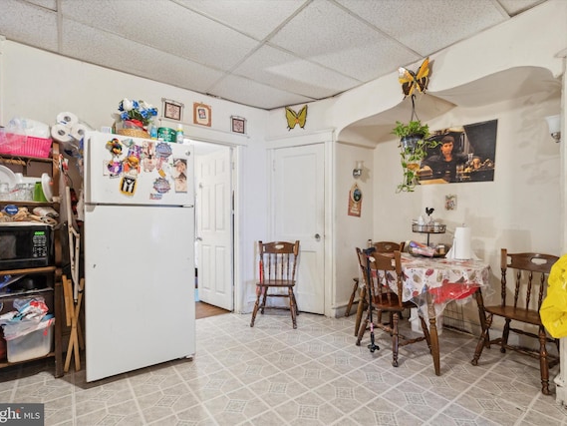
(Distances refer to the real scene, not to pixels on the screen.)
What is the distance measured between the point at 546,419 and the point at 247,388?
1.78 m

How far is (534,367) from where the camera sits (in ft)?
7.26

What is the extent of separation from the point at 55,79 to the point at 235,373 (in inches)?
108

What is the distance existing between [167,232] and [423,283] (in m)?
1.98

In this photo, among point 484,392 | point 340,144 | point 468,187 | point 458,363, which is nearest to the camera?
point 484,392

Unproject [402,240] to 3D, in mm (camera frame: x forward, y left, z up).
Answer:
(3504, -1412, -330)

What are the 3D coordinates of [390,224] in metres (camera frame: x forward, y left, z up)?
(3.62, -1.31, -0.15)

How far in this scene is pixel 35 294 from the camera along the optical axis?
2245 millimetres

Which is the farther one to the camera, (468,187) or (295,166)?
(295,166)

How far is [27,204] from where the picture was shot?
2.23m

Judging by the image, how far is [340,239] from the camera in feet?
11.4

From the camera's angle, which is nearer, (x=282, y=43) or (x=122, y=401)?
(x=122, y=401)

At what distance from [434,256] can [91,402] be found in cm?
284

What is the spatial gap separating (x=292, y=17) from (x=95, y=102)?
1874 millimetres

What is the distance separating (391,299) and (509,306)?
0.91m

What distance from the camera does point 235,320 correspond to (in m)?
3.38

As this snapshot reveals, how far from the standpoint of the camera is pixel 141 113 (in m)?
2.46

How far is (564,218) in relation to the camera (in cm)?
176

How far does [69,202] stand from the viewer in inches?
86.4

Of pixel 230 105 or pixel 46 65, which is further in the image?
pixel 230 105

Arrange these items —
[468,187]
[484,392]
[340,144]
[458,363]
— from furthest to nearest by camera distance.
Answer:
[340,144] > [468,187] > [458,363] > [484,392]

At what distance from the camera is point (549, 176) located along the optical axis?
93.8 inches

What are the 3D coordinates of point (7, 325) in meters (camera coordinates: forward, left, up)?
(2.07, 1.84, -0.75)
